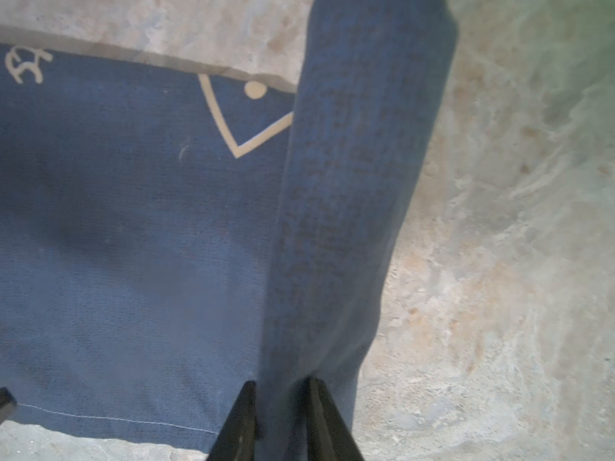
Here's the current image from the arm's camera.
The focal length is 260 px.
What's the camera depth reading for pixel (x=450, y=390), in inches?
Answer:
7.3 inches
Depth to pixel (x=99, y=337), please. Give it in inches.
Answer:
6.2 inches
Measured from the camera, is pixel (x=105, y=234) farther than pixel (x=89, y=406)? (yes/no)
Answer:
no
